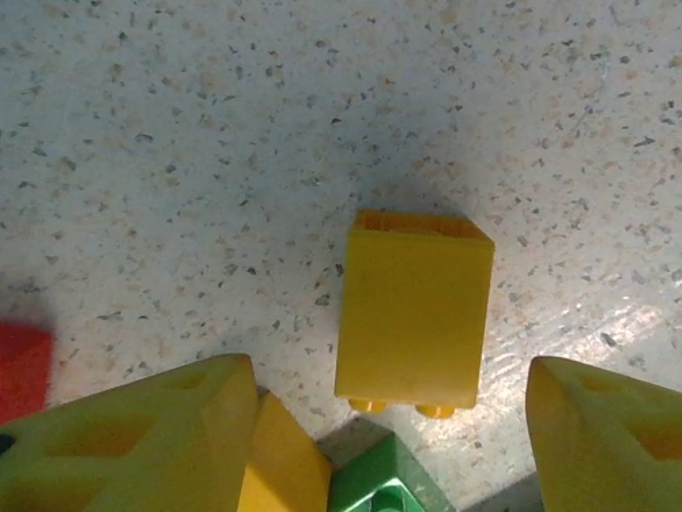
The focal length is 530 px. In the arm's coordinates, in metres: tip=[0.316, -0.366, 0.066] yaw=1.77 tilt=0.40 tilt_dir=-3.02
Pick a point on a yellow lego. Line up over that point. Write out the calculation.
Yellow lego: at (415, 311)
Going straight down, the gripper lands at: (385, 340)
Error right in the picture ~ 0.006 m
Error up in the picture ~ 0.007 m
Picture right, in the arm's axes = (cos(yaw), sin(yaw)) = (cos(1.77), sin(1.77)) = (-0.198, 0.980)
Picture up, in the arm's axes = (-sin(yaw), cos(yaw)) = (-0.980, -0.198)
Move = error right * picture right + error up * picture up = 0.006 * (-0.198, 0.980) + 0.007 * (-0.980, -0.198) = (-0.008, 0.004) m
Target = tip + move = (0.316, -0.366) + (-0.008, 0.004) = (0.308, -0.362) m
Distance to move = sqrt((-0.008)**2 + 0.004**2) = 0.009 m
Lined up to begin with (within 0.02 m)? 0.009 < 0.02, so yes
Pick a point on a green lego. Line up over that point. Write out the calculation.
Green lego: at (387, 484)
Going straight down, the gripper lands at: (385, 340)
Error right in the picture ~ 0.001 m
Error up in the picture ~ -0.044 m
Picture right, in the arm's axes = (cos(yaw), sin(yaw)) = (cos(1.77), sin(1.77)) = (-0.198, 0.980)
Picture up, in the arm's axes = (-sin(yaw), cos(yaw)) = (-0.980, -0.198)
Move = error right * picture right + error up * picture up = 0.001 * (-0.198, 0.980) + (-0.044) * (-0.980, -0.198) = (0.043, 0.010) m
Target = tip + move = (0.316, -0.366) + (0.043, 0.010) = (0.359, -0.356) m
Distance to move = sqrt(0.043**2 + 0.010**2) = 0.044 m
Lined up to begin with (within 0.02 m)? 0.044 >= 0.02, so no
